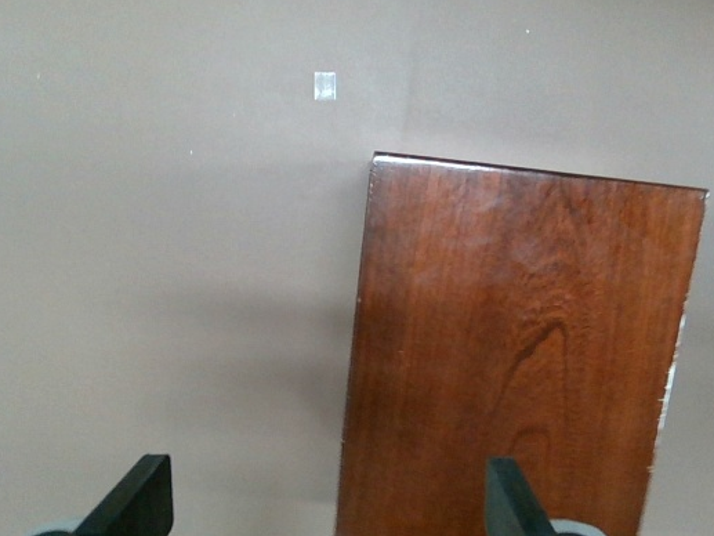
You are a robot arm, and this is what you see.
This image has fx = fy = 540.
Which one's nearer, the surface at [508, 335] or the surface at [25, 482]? The surface at [508, 335] is the nearer one.
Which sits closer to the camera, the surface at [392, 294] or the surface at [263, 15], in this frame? Pretty sure it's the surface at [392, 294].
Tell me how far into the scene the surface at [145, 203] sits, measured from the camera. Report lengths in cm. Looks like 60.4 cm.
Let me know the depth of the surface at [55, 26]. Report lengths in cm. 57.2 cm.
